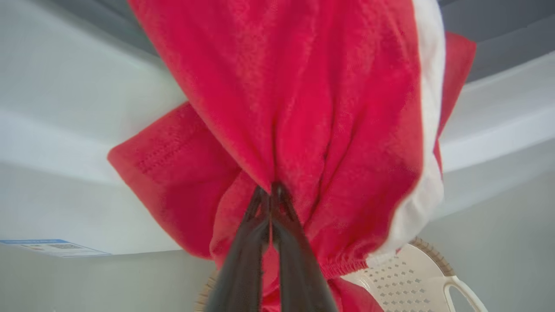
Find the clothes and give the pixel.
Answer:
(304, 108)

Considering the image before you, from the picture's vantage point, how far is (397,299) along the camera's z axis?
29.8 centimetres
